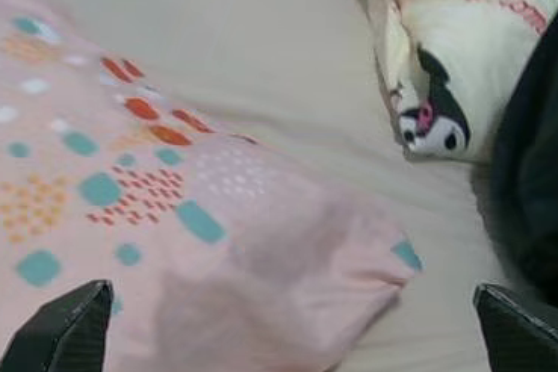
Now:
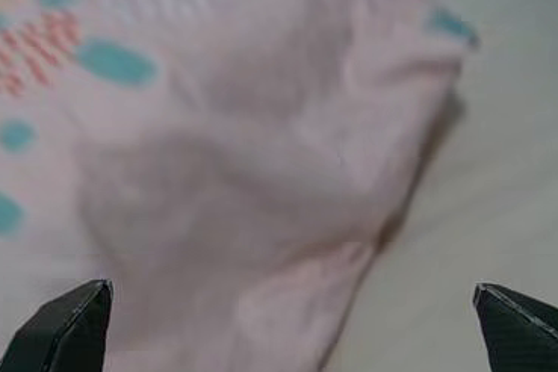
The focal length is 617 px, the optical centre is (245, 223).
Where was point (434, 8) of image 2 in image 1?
[402, 237]
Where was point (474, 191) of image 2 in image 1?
[388, 361]
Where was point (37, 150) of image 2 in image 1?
[139, 267]
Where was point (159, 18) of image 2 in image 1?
[233, 197]
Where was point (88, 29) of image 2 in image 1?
[187, 190]
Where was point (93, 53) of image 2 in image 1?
[188, 211]
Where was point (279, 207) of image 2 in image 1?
[267, 341]
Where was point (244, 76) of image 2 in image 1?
[273, 251]
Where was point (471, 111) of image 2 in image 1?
[403, 302]
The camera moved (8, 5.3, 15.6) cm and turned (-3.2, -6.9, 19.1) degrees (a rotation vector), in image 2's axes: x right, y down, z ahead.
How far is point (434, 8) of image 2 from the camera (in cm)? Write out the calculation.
Match in image 1: (402, 237)
Lens distortion: small
Without the rotation = (402, 237) rotated by (3.2, 6.9, -19.1) degrees = (473, 136)
Shift in y = 136 - 8 = 128 px
Pixels from centre = 136 - 223 = -87 px
Depth = (focal length * move down - pixels from centre * move ahead) / shift = (617 * 5.3 - (-87) * 15.6) / 128 = (3270.1 - (-1357.2)) / 128 = 4627.3 / 128 = 36.2 cm
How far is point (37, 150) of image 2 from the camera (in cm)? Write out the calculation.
Match in image 1: (139, 267)
Lens distortion: small
Without the rotation = (139, 267) rotated by (3.2, 6.9, -19.1) degrees = (227, 252)
Shift in x = 227 - 37 = 190 px
Pixels from centre = 227 - 245 = -18 px
Depth = (focal length * move right - pixels from centre * move ahead) / shift = (617 * 8 - (-18) * 15.6) / 190 = (4936 - (-280.8)) / 190 = 5216.8 / 190 = 27.5 cm
